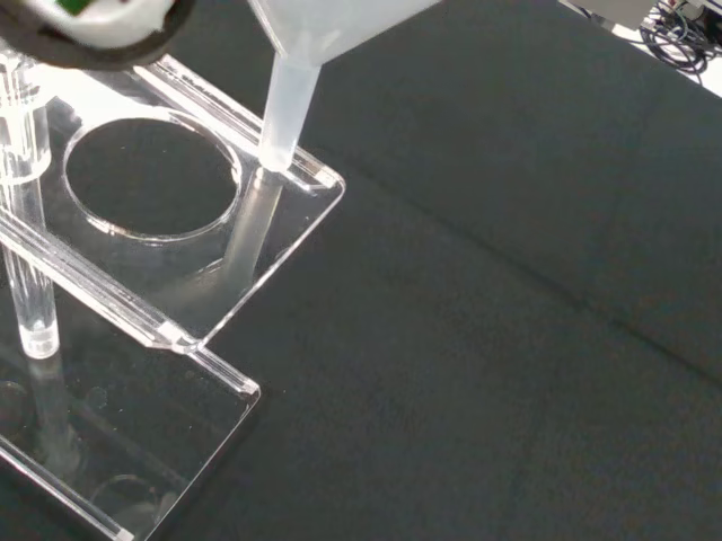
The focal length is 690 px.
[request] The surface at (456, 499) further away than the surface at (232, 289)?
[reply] yep
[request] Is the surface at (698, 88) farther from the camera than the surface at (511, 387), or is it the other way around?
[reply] the surface at (698, 88)
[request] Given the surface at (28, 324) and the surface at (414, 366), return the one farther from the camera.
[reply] the surface at (414, 366)
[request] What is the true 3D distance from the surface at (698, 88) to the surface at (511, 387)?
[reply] 42.8 centimeters
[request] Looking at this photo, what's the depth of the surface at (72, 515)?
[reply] 30.7 centimeters
